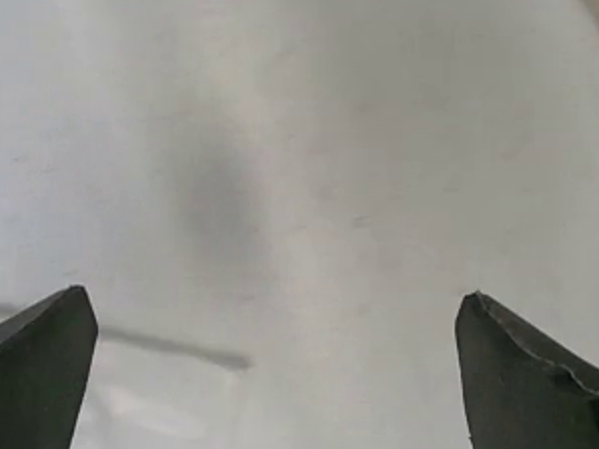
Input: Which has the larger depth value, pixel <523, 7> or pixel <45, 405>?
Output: Pixel <523, 7>, I'd say.
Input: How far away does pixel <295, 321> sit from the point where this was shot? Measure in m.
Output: It's roughly 0.279 m from the lens.
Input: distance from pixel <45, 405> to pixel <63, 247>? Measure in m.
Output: My estimate is 0.142 m.
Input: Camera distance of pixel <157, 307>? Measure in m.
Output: It's 0.268 m away.
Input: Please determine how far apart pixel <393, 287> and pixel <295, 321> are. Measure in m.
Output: Straight line: 0.038 m.
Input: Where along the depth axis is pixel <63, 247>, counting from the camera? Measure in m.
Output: Maybe 0.259 m.
